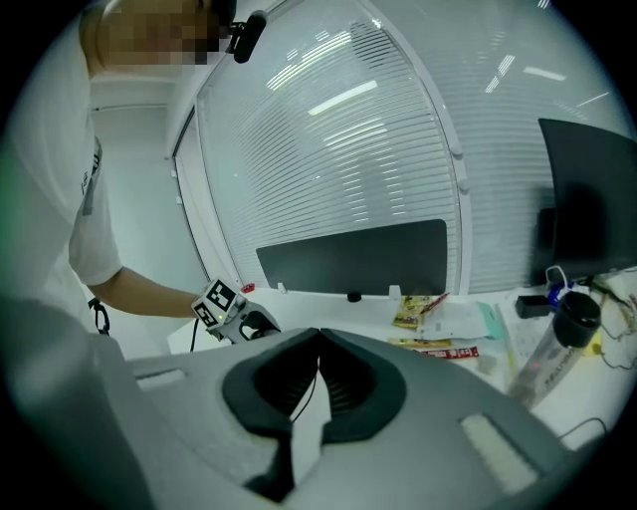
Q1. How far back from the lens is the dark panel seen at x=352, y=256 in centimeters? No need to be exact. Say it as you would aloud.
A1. fifty-one centimetres

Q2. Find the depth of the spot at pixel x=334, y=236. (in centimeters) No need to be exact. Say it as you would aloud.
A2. fifty-one centimetres

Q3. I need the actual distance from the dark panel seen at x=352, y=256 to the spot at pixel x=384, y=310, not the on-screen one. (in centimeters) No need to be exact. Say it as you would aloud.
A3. twenty-one centimetres

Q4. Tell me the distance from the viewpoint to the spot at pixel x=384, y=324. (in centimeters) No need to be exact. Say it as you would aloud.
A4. thirty-nine centimetres

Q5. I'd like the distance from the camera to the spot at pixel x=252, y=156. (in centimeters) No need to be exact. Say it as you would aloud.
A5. sixty-two centimetres

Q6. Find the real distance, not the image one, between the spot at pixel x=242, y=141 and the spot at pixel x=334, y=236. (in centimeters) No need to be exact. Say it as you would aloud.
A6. sixty-nine centimetres

